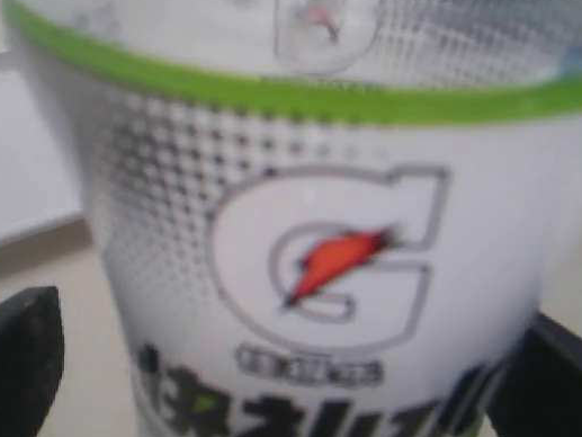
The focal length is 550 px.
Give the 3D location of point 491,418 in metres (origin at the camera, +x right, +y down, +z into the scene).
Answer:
(0.040, 0.040, 0.117)

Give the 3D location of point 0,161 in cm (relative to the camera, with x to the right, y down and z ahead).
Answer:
(-14.2, -2.8, 26.6)

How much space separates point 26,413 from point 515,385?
91 millimetres

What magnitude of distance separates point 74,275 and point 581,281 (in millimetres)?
199

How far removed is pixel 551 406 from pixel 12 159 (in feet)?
0.840

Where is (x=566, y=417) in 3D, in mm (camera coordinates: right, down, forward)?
(43, 31, 92)

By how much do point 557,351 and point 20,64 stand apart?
35.5 centimetres

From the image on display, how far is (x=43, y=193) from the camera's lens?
0.816 ft

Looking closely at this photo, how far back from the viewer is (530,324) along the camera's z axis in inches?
4.16

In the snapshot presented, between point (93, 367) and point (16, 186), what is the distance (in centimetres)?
11.4

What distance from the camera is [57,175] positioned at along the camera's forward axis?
261mm

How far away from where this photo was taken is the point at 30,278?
20.8 cm

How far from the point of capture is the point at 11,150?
275 millimetres

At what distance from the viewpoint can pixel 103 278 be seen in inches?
8.31

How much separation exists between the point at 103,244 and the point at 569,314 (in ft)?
0.586

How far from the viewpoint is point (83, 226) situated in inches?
9.16

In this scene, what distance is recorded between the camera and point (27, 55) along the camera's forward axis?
349 millimetres

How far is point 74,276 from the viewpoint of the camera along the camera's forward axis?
211mm
